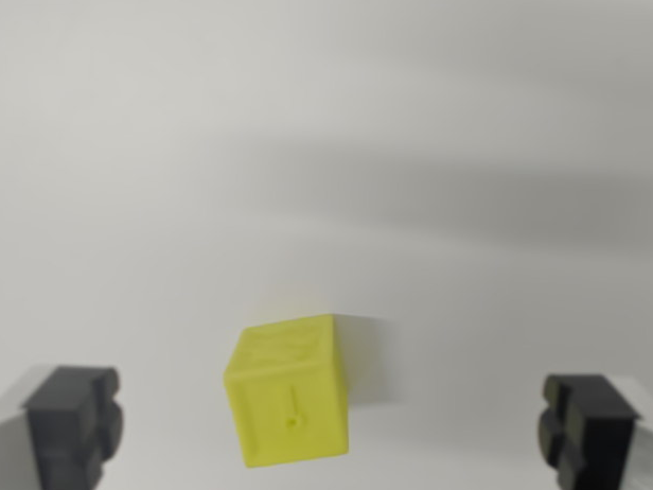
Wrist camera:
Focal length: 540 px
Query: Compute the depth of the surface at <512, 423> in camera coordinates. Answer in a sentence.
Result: The z-distance from the camera to the surface at <512, 423> is 32.9 centimetres.
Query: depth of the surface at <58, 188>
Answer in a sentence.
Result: Measured from the camera, the surface at <58, 188> is 29.1 centimetres away.
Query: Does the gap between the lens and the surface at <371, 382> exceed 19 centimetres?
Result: Yes.
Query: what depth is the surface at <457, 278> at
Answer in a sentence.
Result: Along the camera's viewing axis, the surface at <457, 278> is 30.3 centimetres out.
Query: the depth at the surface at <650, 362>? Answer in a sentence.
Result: The surface at <650, 362> has a depth from the camera of 31.7 centimetres.
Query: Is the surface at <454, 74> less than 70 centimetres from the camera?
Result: Yes.
